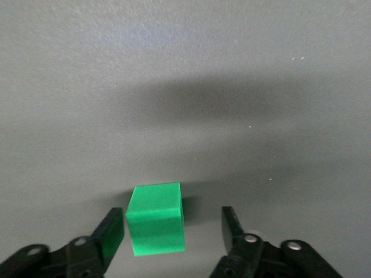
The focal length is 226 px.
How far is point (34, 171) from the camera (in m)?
0.165
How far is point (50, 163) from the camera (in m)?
0.164
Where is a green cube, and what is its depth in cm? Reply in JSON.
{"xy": [155, 219], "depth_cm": 13.9}
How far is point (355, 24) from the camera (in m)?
0.142
